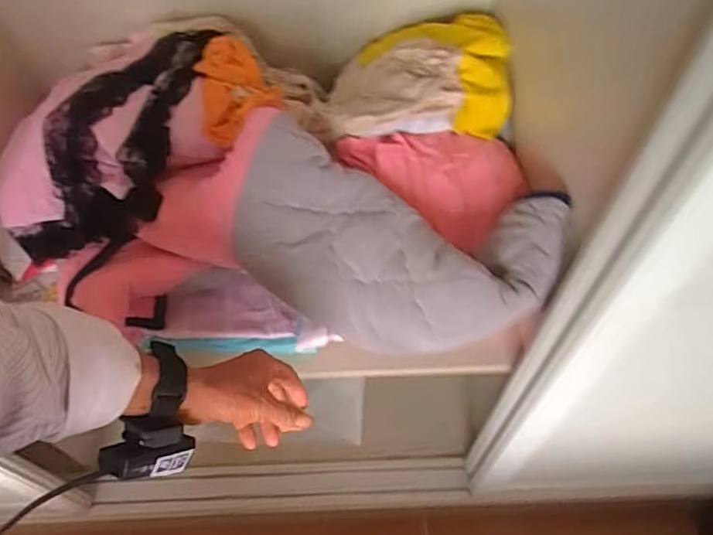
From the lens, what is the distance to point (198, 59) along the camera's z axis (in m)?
0.815

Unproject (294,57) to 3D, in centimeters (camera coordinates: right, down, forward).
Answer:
(-11.5, -38.8, 103.6)

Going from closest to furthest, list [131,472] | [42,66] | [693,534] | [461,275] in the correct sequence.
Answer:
1. [131,472]
2. [461,275]
3. [42,66]
4. [693,534]

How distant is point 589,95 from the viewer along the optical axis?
2.563ft

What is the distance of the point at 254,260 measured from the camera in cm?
66.6

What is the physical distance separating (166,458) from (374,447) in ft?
2.501

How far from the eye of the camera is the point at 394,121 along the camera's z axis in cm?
73.6

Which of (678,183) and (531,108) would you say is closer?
(678,183)

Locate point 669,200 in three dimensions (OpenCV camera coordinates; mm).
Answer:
(214, -46, 383)

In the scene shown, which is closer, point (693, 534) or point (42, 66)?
point (42, 66)

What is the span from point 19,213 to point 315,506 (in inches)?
29.37

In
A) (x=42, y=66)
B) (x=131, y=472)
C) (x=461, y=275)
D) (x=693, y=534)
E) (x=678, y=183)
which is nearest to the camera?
(x=678, y=183)

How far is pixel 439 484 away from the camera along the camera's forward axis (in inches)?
43.48

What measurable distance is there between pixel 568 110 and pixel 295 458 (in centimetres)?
82.3

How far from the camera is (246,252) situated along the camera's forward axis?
2.181ft

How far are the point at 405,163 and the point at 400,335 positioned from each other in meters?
0.243

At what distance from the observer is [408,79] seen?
78.5cm

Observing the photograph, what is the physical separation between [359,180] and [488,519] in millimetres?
820

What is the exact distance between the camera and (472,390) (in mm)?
1176

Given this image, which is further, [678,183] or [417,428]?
[417,428]

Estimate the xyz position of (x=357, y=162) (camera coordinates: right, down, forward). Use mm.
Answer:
(2, -142, 759)

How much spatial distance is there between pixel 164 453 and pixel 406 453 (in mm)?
778

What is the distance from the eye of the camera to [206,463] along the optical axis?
1.136 metres
